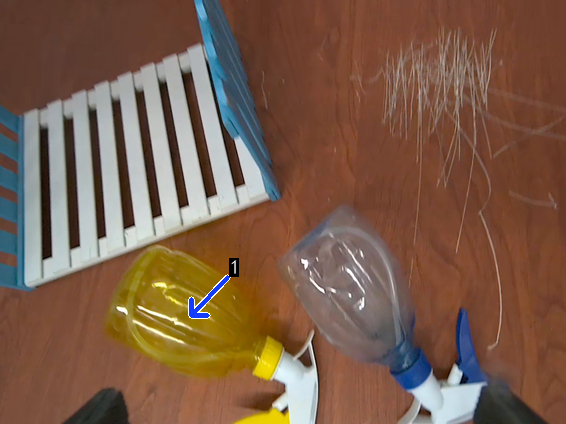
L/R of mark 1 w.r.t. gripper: Left
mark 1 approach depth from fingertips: 16.9 centimetres
